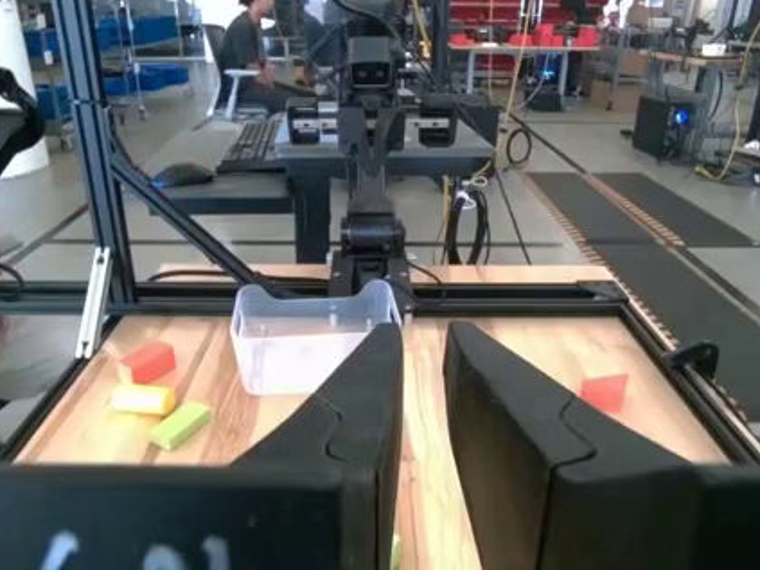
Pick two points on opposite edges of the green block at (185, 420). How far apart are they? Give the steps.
True size ~ 6.2 cm
Edge pixels: (156, 445), (205, 405)
Size in pixels = sqrt((205 - 156)**2 + (445 - 405)**2) = 63 px
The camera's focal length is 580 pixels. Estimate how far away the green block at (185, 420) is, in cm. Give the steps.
Distance = focal length * true size / size in pixels = 580 * 6.2 / 63 = 57.1 cm
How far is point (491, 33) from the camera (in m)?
4.76
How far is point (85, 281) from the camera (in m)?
0.88
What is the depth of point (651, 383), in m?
0.70
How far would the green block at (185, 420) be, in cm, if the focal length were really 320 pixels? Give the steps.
Distance = focal length * true size / size in pixels = 320 * 6.2 / 63 = 31.5 cm
